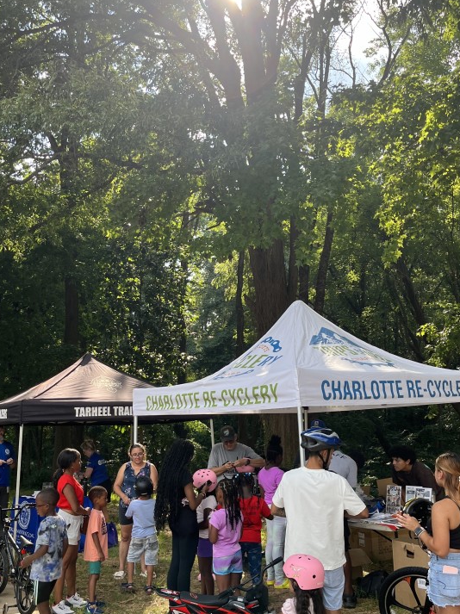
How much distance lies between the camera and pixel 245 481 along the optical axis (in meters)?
6.84

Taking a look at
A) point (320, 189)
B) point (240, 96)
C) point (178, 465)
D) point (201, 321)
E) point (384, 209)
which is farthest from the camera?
point (201, 321)

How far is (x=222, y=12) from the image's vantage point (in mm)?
13646

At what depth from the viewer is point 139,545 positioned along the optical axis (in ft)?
25.4

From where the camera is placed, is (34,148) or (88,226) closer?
(34,148)

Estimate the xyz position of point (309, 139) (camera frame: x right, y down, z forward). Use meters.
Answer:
(1.48, -3.11, 12.76)

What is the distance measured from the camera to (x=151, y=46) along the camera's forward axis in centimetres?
1385

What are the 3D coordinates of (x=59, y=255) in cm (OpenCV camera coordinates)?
(-557, -169, 2201)

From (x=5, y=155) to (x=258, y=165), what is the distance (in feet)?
15.0

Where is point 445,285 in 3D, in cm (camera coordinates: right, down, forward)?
(893, -88, 2841)

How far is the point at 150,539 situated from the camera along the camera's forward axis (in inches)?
304

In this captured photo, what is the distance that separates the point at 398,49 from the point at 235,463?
14.4 m

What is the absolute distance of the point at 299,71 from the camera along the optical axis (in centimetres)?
1840

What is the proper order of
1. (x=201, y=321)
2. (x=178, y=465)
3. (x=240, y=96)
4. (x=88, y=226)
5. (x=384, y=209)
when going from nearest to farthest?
(x=178, y=465) < (x=240, y=96) < (x=384, y=209) < (x=88, y=226) < (x=201, y=321)

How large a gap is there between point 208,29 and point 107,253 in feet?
33.5

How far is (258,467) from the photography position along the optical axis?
28.8 feet

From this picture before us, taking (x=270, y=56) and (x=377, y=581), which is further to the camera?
(x=270, y=56)

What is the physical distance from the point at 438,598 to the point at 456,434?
75.9ft

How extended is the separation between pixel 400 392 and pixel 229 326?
79.8 ft

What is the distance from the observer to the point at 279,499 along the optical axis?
5.17 m

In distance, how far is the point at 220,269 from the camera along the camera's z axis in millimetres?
26189

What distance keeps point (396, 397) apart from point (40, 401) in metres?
6.09

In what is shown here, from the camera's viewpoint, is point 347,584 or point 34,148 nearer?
point 347,584
